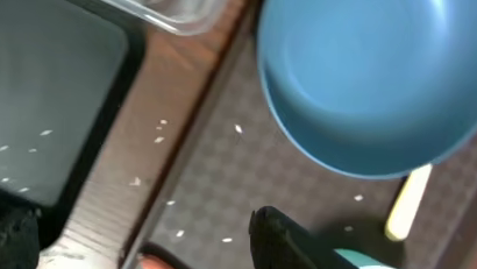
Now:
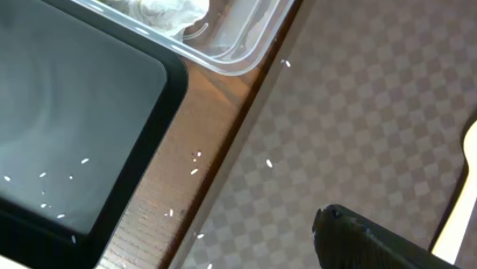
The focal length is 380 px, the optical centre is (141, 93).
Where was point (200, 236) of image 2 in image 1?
[170, 203]
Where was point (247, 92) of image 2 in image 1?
[213, 59]
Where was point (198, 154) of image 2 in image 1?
[163, 122]
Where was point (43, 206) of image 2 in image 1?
[5, 180]
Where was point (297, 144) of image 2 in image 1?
[262, 111]
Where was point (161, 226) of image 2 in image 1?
[128, 196]
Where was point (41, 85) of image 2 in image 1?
out of view
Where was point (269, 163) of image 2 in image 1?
[238, 128]
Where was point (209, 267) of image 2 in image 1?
[180, 233]
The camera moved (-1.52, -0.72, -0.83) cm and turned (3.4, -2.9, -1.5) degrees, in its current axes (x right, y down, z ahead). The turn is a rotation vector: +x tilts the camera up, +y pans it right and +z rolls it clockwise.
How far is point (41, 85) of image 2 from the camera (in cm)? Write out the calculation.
In image 1: out of view, so can't triangulate
Estimated depth ≈ 30.0 cm
